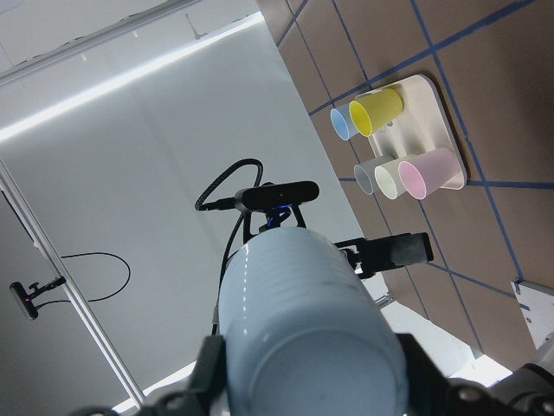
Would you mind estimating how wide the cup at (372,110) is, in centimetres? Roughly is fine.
Approximately 7 centimetres
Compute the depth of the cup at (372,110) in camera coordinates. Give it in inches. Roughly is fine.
Approximately 30 inches
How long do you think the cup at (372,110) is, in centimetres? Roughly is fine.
Approximately 10 centimetres
